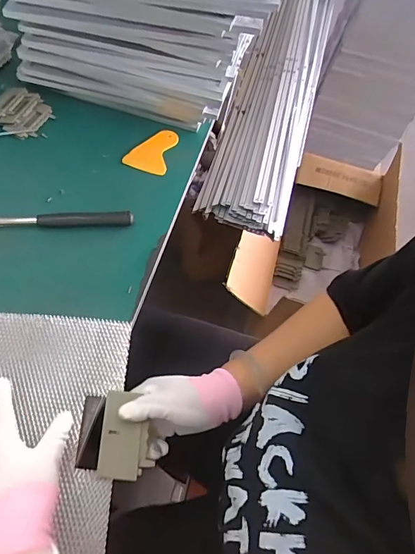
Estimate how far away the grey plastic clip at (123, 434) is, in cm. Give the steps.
Edge pixels: (135, 392), (123, 481)
True span ≈ 9.4 cm
Span in the image = sqrt((135 - 123)^2 + (481 - 392)^2) = 90 px
Focal length ≈ 400 px
Distance = focal length * true span / span in the image = 400 * 9.4 / 90 = 41.8 cm
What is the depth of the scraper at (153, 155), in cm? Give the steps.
Edge pixels: (166, 129), (148, 173)
True span ≈ 7.8 cm
Span in the image = sqrt((166 - 148)^2 + (173 - 129)^2) = 48 px
Distance = focal length * true span / span in the image = 400 * 7.8 / 48 = 65.0 cm
